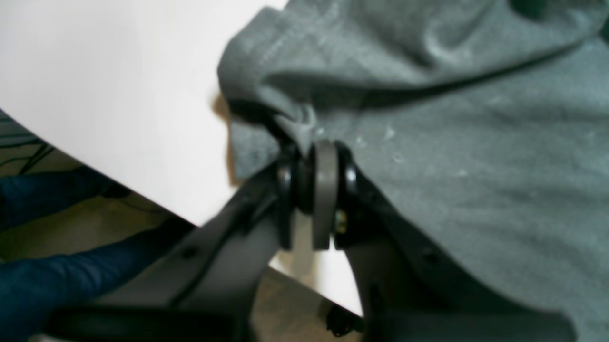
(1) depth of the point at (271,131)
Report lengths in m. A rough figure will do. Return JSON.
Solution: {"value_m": 0.12}
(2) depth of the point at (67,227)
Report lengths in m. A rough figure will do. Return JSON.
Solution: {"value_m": 0.89}
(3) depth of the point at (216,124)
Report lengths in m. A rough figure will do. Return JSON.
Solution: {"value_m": 0.12}
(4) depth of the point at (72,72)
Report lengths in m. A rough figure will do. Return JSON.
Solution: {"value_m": 0.12}
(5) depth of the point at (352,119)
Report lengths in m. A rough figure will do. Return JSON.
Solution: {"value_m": 0.12}
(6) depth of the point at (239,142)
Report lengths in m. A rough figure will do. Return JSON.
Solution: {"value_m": 0.12}
